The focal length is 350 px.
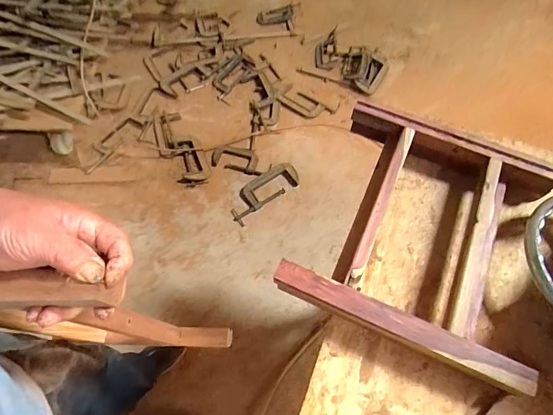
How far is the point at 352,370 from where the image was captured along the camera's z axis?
1.531 feet

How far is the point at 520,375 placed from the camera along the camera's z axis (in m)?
0.41

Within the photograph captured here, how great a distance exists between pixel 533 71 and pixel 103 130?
1.89 metres

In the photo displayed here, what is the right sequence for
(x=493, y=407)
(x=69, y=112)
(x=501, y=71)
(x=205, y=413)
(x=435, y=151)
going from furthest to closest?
(x=501, y=71), (x=69, y=112), (x=205, y=413), (x=435, y=151), (x=493, y=407)

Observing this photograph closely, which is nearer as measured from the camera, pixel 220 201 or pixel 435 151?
pixel 435 151

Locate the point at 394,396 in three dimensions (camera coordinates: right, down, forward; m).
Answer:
(0.150, 0.241, 0.452)

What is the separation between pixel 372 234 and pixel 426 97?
4.330 ft

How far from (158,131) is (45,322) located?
1.36m

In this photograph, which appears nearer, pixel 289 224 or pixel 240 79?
pixel 289 224

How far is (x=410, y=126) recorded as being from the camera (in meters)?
0.55

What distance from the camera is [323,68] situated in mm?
1561

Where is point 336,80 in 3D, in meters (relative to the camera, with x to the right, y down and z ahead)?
(0.259, -0.553, 1.542)

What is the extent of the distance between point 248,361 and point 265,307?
178 millimetres

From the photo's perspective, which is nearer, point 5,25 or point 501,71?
point 5,25

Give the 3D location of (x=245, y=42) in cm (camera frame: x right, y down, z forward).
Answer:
(-15.3, -80.1, 172.0)

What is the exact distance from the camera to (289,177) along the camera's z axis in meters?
1.39

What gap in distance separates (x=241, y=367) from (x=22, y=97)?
1.25m

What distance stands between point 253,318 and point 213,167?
2.022 feet

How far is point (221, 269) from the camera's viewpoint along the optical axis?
4.161 ft

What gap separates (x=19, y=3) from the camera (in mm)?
1394

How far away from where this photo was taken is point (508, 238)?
546 millimetres

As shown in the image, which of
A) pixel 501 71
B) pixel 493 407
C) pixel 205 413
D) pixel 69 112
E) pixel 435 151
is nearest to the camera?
pixel 493 407

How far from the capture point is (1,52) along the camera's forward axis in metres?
1.40
